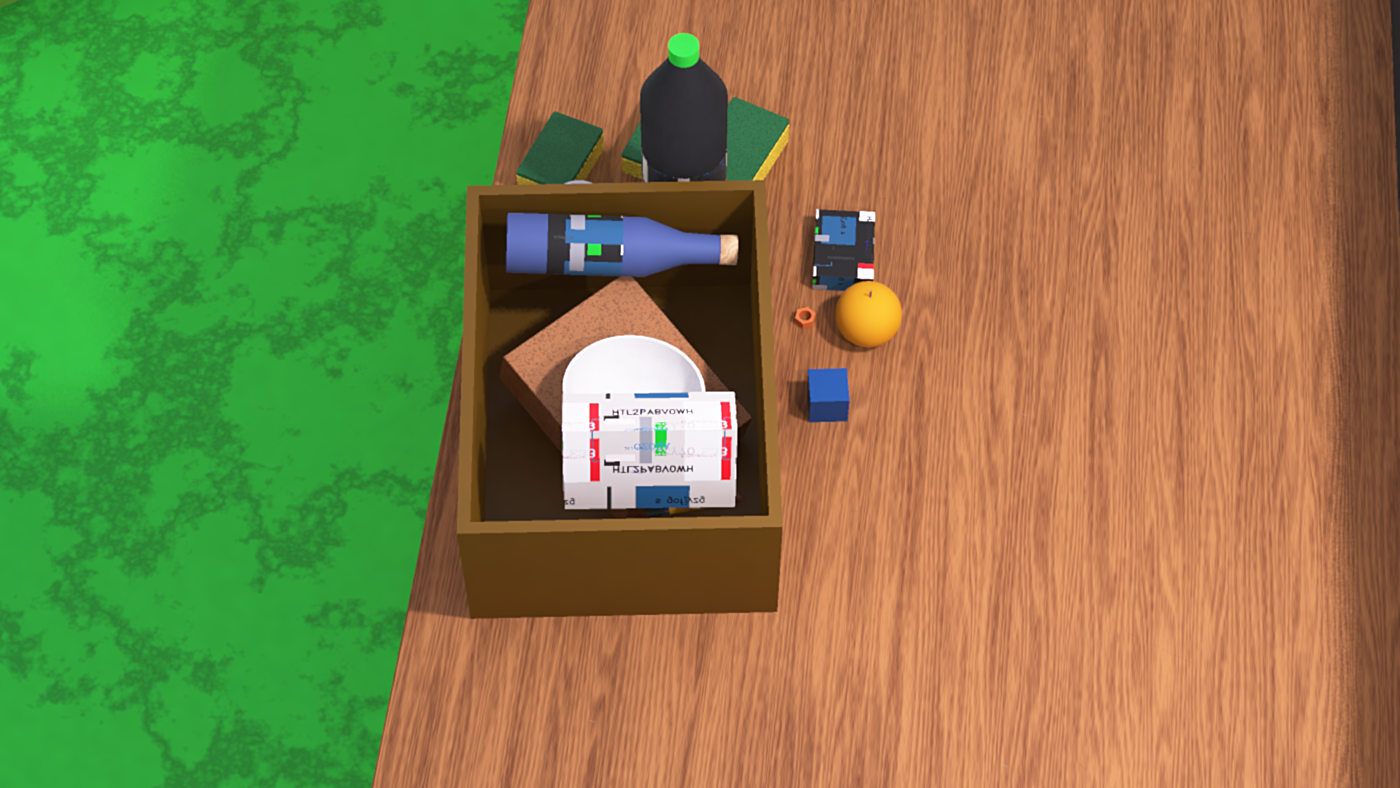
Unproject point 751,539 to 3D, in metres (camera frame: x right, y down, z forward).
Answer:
(0.048, 0.135, 2.340)

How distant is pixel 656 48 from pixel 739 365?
439 millimetres

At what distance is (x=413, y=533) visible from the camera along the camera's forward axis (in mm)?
3509

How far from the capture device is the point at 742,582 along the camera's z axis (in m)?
2.41

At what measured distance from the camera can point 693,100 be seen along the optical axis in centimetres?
247.4

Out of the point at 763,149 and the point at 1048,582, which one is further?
the point at 763,149

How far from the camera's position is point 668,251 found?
99.05 inches

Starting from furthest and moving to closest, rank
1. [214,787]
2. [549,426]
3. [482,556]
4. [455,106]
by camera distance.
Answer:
1. [455,106]
2. [214,787]
3. [549,426]
4. [482,556]

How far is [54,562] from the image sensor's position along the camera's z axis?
3.48 metres

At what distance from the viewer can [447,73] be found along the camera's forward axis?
155.54 inches

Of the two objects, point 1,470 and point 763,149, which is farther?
point 1,470

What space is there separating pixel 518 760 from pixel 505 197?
1.850ft

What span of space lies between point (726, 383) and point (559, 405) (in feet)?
0.67

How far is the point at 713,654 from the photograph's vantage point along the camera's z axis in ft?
8.00

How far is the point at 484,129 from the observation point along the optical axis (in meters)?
3.89

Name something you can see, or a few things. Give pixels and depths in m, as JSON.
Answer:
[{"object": "sponge", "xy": [561, 152], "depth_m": 2.723}, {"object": "bottle", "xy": [607, 245], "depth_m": 2.502}]

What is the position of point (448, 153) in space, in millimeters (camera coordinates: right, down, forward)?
(-386, -369, 3866)

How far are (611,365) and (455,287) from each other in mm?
1274
